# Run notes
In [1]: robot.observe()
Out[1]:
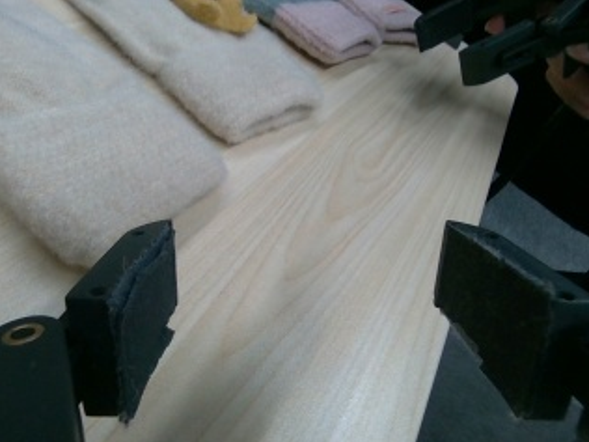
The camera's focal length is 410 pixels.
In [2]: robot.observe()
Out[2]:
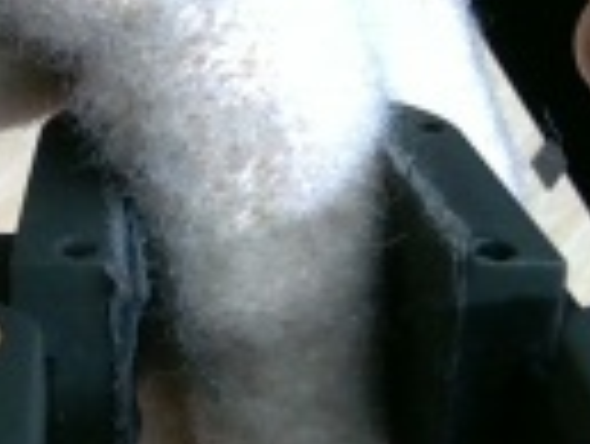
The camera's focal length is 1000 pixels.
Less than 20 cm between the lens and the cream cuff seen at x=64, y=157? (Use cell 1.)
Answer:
Yes
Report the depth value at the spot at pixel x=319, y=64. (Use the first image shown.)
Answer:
27.2 cm
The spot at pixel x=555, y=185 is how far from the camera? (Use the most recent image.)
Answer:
67.3 cm
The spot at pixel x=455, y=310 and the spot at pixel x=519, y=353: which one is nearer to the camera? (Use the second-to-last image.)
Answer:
The spot at pixel x=519, y=353
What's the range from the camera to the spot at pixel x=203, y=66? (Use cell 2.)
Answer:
7.9 cm
